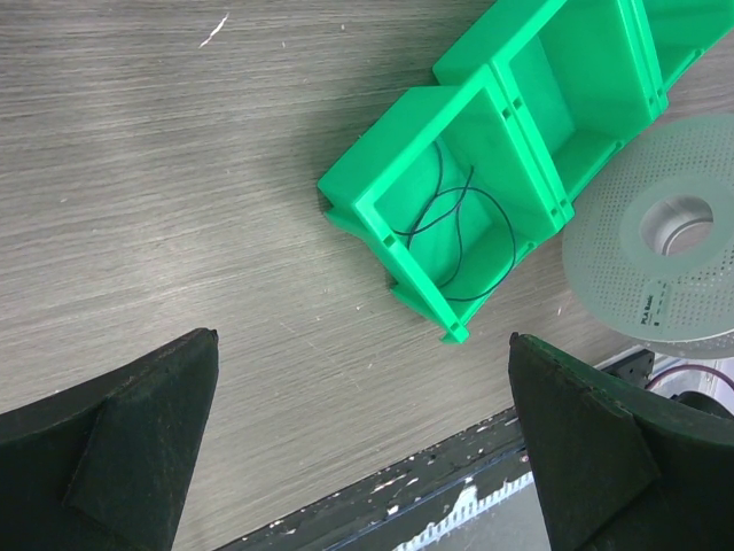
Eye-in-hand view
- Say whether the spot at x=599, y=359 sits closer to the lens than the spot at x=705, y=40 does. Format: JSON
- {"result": false}
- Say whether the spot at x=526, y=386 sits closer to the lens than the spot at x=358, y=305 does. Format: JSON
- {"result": true}
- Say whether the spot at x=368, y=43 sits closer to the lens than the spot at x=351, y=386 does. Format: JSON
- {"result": true}
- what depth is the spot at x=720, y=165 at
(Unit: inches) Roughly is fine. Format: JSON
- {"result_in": 15}
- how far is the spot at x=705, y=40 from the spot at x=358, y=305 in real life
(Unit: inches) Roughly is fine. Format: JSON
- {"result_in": 15}
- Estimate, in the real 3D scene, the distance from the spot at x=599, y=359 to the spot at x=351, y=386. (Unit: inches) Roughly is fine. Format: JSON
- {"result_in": 14}
